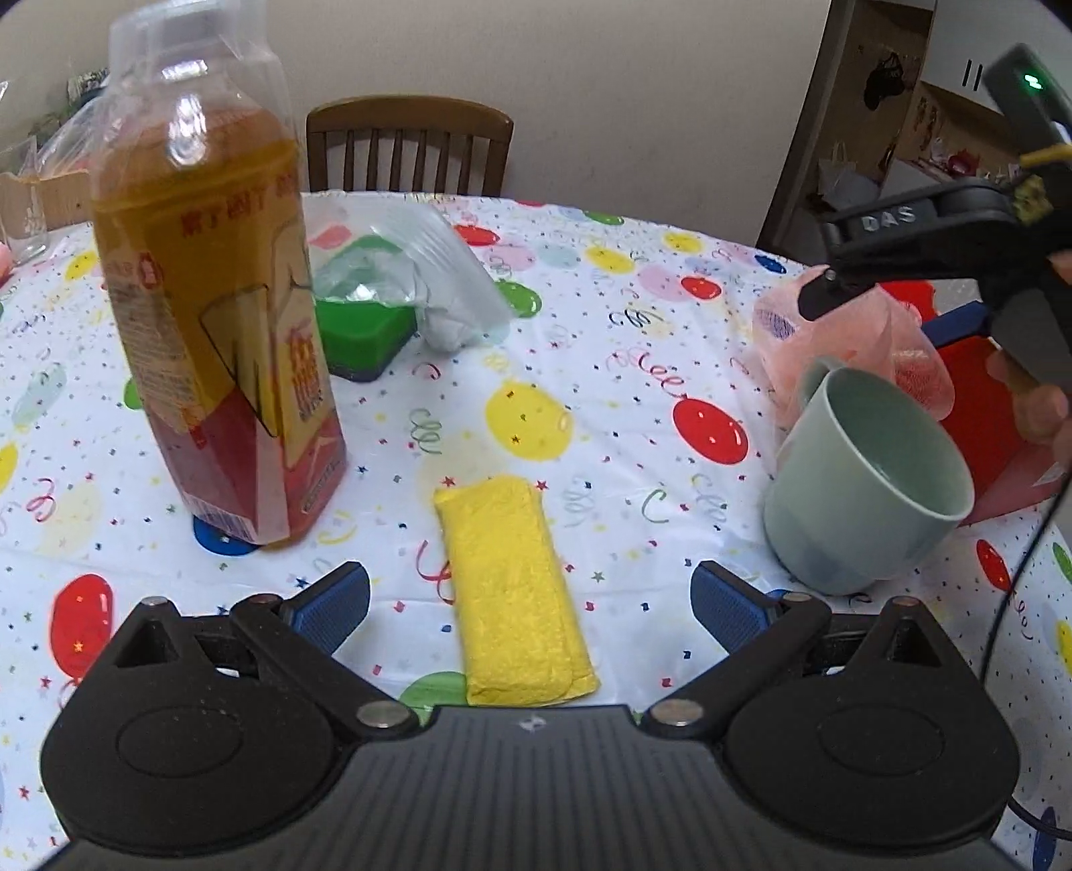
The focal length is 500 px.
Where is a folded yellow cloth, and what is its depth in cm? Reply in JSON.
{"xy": [516, 595], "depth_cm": 16.4}
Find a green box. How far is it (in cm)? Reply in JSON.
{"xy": [362, 329], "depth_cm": 23.2}
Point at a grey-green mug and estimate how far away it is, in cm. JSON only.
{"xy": [864, 483], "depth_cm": 15.1}
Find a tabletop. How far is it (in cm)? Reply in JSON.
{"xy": [603, 321], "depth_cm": 32.6}
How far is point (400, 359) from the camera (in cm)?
26.8
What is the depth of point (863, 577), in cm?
17.2
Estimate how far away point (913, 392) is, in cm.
22.0
